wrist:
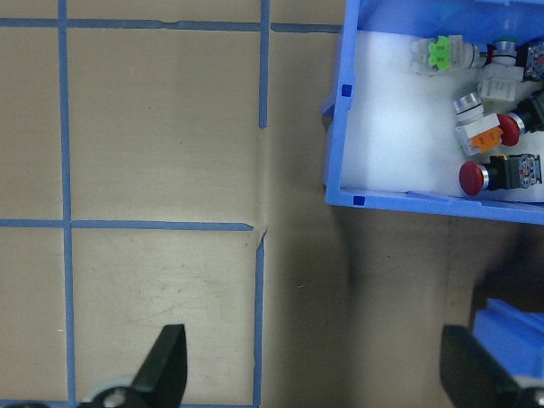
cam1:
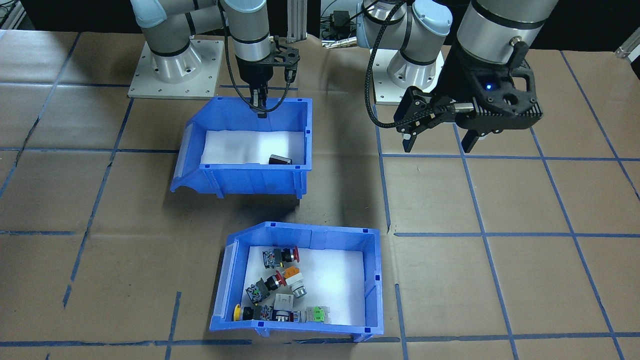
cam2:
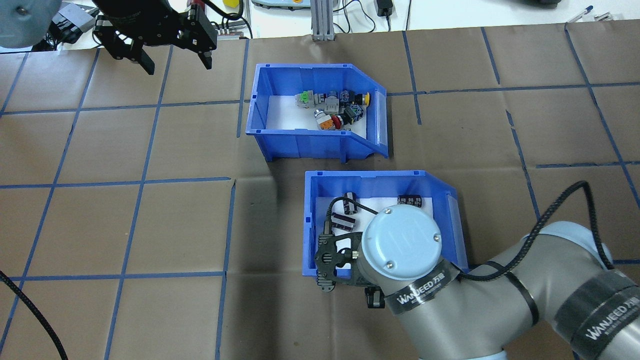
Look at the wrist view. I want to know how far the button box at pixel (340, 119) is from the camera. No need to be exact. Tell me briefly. Close to 371 mm.
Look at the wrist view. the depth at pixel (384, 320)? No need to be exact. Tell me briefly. Maybe 521 mm.
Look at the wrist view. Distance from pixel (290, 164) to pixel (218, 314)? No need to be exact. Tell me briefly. Approximately 208 mm.
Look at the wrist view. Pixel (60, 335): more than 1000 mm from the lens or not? no
